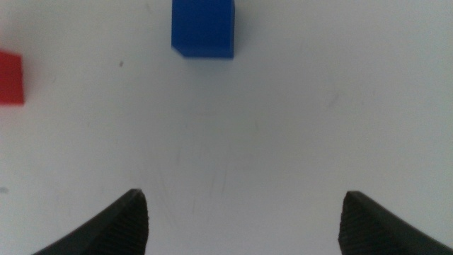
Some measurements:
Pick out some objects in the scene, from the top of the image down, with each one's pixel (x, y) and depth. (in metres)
blue cube: [200, 28]; 0.253 m
red cube: [11, 89]; 0.301 m

